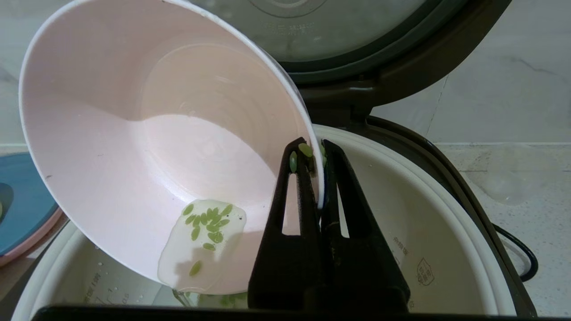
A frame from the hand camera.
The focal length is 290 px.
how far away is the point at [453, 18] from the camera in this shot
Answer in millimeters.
174 mm.
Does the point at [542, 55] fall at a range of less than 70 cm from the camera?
Yes.
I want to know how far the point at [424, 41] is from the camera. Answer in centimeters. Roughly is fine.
19 cm.
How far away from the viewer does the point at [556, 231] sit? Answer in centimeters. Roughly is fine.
37 cm.
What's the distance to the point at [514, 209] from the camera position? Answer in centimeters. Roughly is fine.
40 cm.
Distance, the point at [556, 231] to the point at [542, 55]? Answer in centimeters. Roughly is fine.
22 cm.
